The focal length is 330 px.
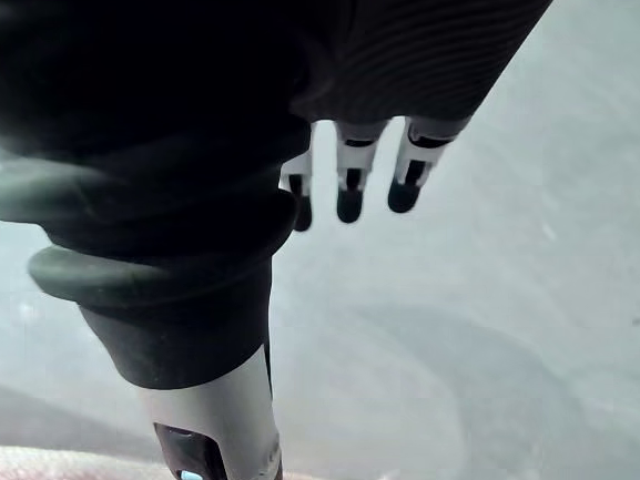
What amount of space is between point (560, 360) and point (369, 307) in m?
0.173

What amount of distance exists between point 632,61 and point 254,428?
2.087 ft

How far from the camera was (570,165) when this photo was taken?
1.173 ft

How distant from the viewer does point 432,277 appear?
0.280 m

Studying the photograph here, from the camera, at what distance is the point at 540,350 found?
0.915 feet

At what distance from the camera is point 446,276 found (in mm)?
284

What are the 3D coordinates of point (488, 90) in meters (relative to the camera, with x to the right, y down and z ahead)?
(0.040, -0.036, 0.081)

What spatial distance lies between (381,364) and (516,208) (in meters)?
0.204

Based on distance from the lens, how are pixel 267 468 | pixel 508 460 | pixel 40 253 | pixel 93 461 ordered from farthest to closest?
pixel 508 460, pixel 93 461, pixel 267 468, pixel 40 253

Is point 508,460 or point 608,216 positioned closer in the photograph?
point 508,460

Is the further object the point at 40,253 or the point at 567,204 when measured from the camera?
the point at 567,204

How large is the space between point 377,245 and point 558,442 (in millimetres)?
210

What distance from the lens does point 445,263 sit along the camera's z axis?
288 millimetres

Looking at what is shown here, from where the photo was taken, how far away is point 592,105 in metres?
0.398

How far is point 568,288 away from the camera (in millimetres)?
305

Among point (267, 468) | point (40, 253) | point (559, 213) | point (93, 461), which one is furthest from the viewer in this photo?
point (559, 213)

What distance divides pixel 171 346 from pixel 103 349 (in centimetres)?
18.5

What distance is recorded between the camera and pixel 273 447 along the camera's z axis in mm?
100

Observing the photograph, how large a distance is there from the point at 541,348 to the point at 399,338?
129mm

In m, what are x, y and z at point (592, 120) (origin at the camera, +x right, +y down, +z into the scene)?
(0.317, -0.139, 0.389)

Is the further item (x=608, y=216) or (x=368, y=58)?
(x=608, y=216)

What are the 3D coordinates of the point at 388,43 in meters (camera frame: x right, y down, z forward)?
(0.012, -0.035, 0.061)

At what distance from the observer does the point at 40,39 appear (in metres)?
0.040
